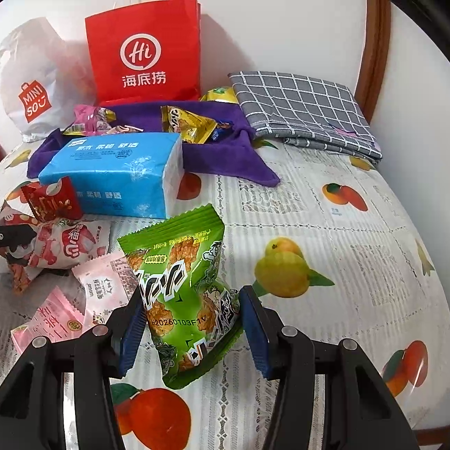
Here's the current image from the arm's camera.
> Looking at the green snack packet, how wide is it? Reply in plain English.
Looks like 3.9 cm.
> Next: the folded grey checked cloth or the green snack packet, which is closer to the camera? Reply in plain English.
Pretty sure it's the green snack packet.
